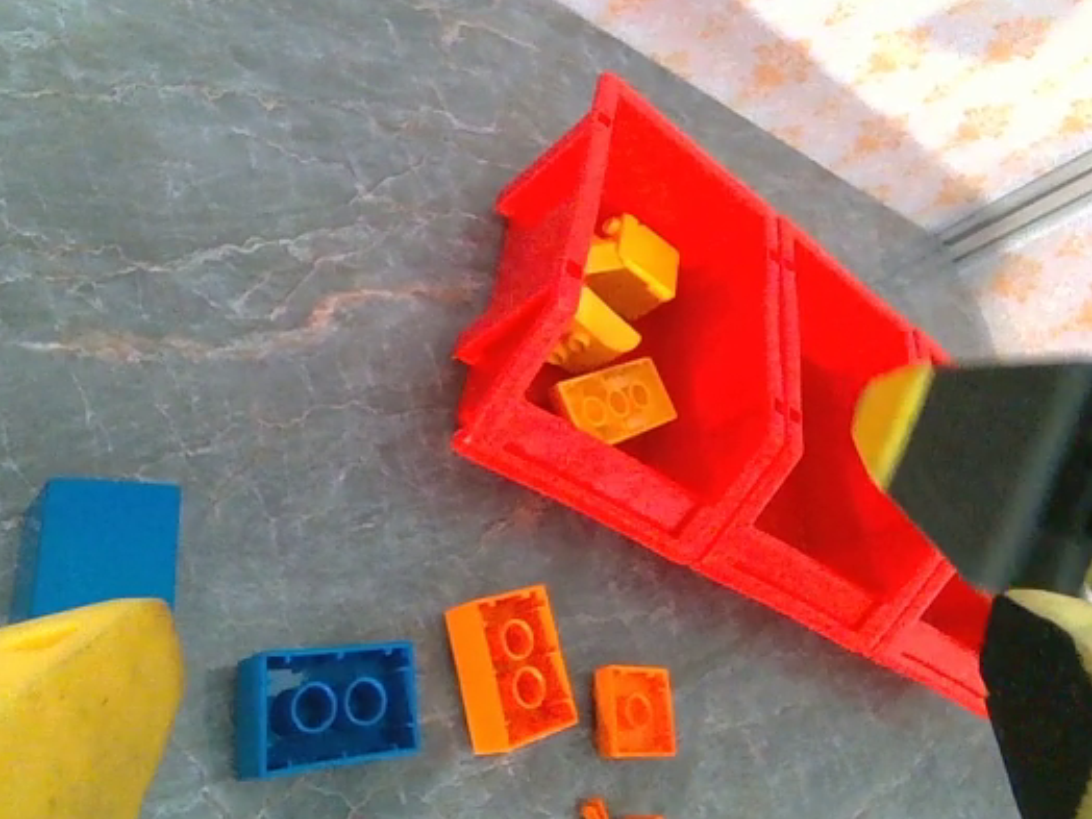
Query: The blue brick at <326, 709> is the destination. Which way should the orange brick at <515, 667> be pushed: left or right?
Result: left
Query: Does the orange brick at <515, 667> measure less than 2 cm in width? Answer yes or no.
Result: no
